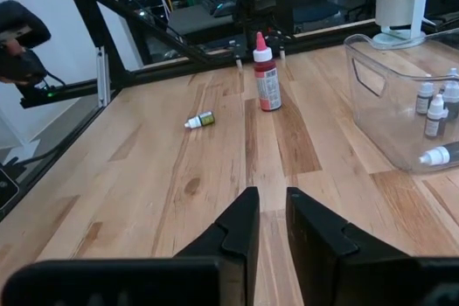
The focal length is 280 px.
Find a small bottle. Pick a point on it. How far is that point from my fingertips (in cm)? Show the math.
Where the fingertips would meet: at (272, 197), depth ≈ 10.9 cm
Small bottle: at (265, 64), depth ≈ 42.7 cm
Forward = object depth − fingertip depth = 42.7 − 10.9 = 31.8 cm
Right of the fingertips ≈ 2.0 cm
Down from the fingertips ≈ -14.7 cm
Distance = √(forward² + right² + down²) = √(31.8² + 2.0² + (-14.7)²) = 35.1 cm
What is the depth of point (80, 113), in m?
0.659
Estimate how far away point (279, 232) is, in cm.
25.9
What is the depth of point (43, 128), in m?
2.566
